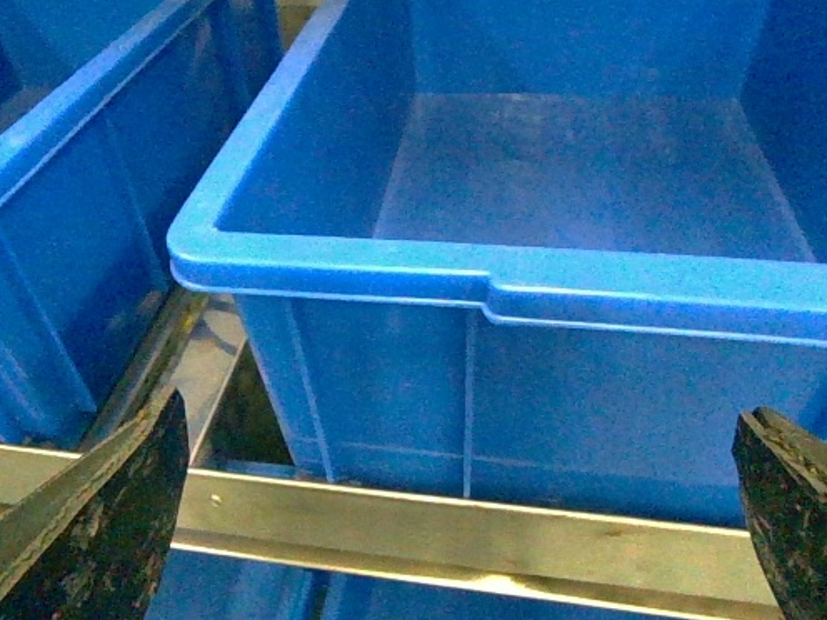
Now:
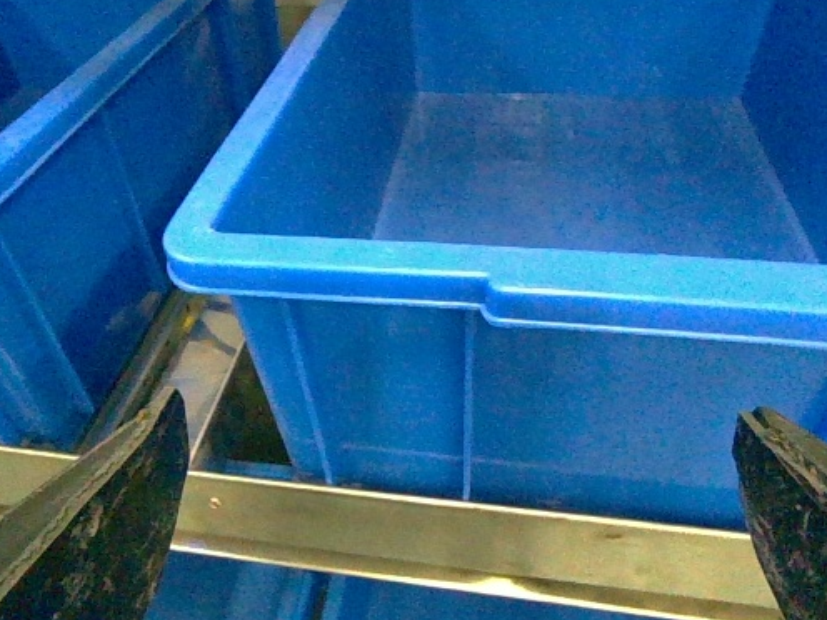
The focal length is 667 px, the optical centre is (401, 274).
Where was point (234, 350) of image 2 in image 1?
[235, 349]
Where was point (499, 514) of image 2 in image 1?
[500, 512]
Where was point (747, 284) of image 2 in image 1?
[746, 282]
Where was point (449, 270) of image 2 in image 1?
[450, 269]
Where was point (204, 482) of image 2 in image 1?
[205, 480]
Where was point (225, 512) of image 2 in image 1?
[226, 510]
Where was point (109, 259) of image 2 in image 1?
[110, 258]
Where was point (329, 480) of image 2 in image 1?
[330, 478]
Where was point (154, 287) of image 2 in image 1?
[156, 286]
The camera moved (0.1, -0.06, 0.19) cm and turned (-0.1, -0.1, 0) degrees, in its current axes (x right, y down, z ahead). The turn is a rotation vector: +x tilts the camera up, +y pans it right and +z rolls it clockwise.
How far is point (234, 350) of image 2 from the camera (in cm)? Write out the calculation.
In image 1: (235, 349)
Lens distortion: small
With the camera's turn undone = (235, 349) rotated by (0.1, 0.1, 0) degrees = (236, 348)
Disparity in x = 236 - 234 = 2 px, too small to triangulate
Estimated depth ≈ 39.8 cm
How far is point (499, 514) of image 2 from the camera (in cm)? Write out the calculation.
In image 1: (500, 512)
Lens distortion: small
With the camera's turn undone = (500, 512) rotated by (0.1, 0.1, 0) degrees = (501, 511)
Disparity in y = 511 - 514 = -3 px, too small to triangulate
Estimated depth ≈ 29.8 cm
